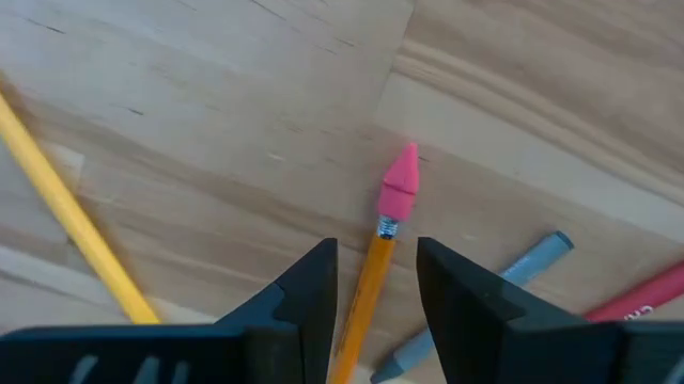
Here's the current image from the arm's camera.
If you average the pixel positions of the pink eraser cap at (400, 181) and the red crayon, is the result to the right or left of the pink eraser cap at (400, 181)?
right

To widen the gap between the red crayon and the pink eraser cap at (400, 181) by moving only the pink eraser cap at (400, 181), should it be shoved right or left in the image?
left

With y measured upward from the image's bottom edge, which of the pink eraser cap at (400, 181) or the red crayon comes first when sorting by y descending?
the pink eraser cap

